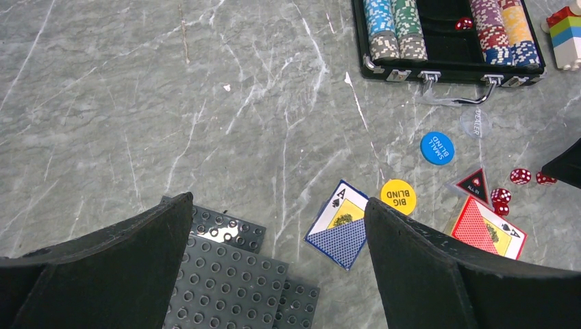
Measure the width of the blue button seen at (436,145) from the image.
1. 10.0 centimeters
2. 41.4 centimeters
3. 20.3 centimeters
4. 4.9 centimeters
4
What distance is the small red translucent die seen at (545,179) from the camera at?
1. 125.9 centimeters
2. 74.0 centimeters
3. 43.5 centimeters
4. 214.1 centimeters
3
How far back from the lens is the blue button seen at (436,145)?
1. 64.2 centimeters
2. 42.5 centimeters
2
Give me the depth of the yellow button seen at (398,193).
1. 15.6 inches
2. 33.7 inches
1
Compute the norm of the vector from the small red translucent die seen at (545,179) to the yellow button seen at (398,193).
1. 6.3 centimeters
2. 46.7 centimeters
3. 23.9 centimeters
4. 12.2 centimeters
3
